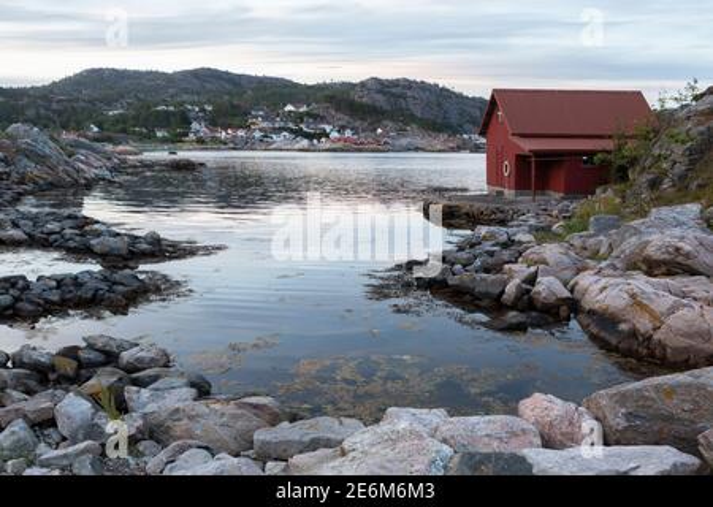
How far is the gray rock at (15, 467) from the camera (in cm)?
825.0
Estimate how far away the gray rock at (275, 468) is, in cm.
824.2
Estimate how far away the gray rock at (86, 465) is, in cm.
817.2
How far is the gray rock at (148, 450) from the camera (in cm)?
925.8
